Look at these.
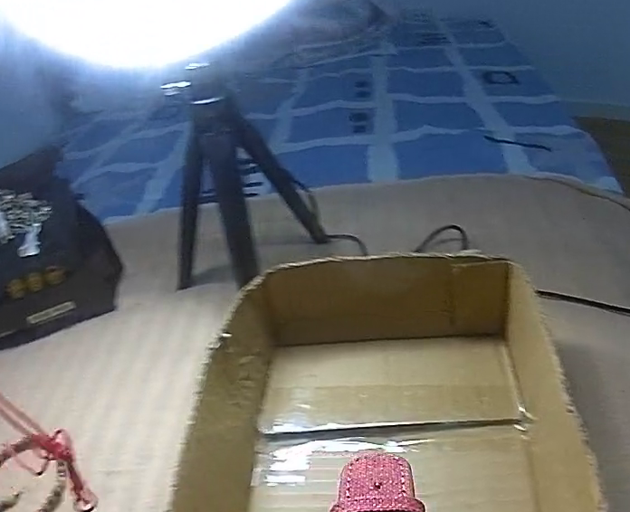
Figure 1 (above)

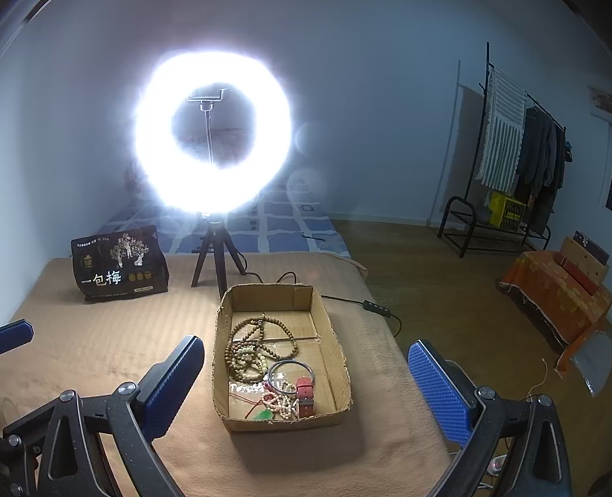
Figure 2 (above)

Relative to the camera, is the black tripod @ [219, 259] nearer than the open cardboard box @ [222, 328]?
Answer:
Nope
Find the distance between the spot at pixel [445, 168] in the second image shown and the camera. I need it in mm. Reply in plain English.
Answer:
Somewhere near 1799 mm.
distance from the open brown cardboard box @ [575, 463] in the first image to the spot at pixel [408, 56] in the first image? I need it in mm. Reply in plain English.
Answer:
approx 996 mm
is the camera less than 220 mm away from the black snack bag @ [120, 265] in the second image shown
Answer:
Nope
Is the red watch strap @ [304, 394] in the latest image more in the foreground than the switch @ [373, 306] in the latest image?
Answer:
Yep
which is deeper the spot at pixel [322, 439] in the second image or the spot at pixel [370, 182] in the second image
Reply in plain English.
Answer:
The spot at pixel [370, 182] in the second image, it's more distant.
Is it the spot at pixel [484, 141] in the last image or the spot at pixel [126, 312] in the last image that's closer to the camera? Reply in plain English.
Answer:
That would be the spot at pixel [126, 312] in the last image.
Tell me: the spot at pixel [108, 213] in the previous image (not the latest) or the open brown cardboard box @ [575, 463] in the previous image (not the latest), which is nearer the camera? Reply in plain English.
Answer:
Closer: the open brown cardboard box @ [575, 463] in the previous image (not the latest)
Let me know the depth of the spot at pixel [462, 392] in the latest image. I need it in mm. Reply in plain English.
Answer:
Maybe 62 mm.
